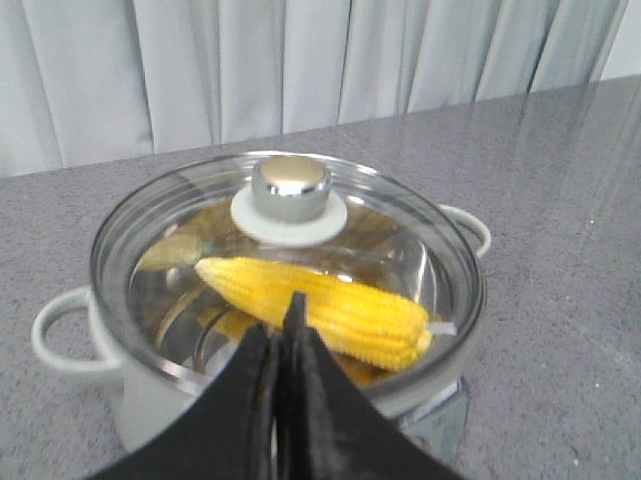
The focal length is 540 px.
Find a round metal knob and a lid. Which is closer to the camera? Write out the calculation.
Round metal knob: at (290, 185), depth ≈ 29.9 cm
Lid: at (196, 254), depth ≈ 43.1 cm
Depths: 29.9 < 43.1
Answer: round metal knob
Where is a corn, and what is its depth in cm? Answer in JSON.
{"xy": [366, 323], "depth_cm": 36.0}
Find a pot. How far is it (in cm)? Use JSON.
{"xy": [342, 220], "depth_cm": 32.0}
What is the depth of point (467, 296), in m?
0.32
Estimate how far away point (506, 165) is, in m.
0.75
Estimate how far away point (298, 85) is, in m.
0.78
